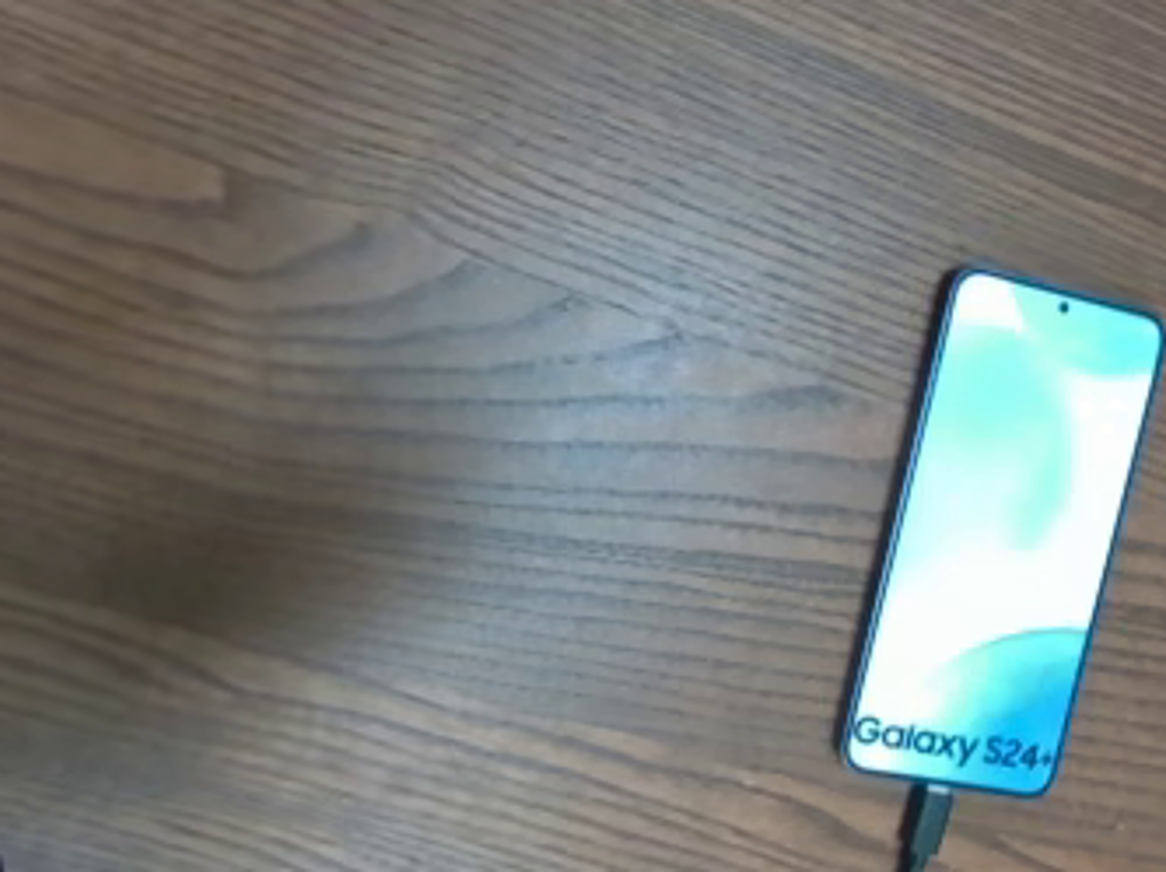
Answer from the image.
### wondering how long the phone is
Report lengths in millimetres.
~155 millimetres

